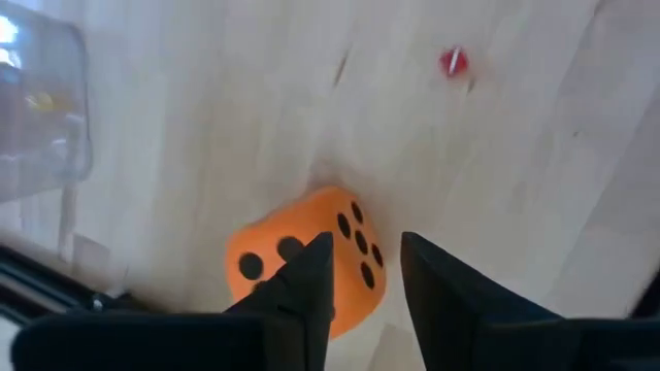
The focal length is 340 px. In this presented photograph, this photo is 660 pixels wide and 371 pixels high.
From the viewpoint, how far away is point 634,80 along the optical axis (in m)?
0.22

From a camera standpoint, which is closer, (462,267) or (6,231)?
(462,267)

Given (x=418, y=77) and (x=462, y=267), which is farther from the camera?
(x=418, y=77)

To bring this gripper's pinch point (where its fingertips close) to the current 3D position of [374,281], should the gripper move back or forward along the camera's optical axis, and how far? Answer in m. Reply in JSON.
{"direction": "forward", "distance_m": 0.105}

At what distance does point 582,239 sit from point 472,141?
0.11 m

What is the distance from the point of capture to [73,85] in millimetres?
311

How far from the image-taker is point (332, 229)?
0.655ft

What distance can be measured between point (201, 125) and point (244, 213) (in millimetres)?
87

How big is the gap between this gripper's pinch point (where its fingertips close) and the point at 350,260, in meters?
0.09

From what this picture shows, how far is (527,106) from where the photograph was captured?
235 mm

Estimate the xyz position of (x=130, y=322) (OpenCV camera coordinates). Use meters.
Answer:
(-0.022, 0.014, 0.036)

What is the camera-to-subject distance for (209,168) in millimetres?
301

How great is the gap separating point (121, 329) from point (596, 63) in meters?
0.29

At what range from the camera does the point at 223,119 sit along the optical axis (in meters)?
0.29

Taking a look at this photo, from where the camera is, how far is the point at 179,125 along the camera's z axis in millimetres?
297

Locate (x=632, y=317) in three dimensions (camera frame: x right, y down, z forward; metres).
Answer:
(0.227, 0.097, 0.251)

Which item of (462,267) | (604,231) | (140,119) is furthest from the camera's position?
(140,119)

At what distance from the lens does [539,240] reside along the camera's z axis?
0.832ft

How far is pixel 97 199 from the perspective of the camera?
33.6 centimetres

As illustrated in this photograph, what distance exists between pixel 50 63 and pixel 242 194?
0.22m

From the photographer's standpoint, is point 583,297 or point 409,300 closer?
point 409,300

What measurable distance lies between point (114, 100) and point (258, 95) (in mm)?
143

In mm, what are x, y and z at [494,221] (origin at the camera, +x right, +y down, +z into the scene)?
(125, 24, 258)

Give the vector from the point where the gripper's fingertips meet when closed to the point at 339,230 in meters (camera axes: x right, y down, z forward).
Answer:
(-0.006, 0.006, 0.094)

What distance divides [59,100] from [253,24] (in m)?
0.21

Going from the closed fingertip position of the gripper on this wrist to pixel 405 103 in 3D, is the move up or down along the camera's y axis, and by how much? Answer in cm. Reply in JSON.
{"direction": "up", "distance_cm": 8.4}

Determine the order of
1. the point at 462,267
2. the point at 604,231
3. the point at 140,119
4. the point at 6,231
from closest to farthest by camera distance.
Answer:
the point at 462,267 → the point at 604,231 → the point at 140,119 → the point at 6,231
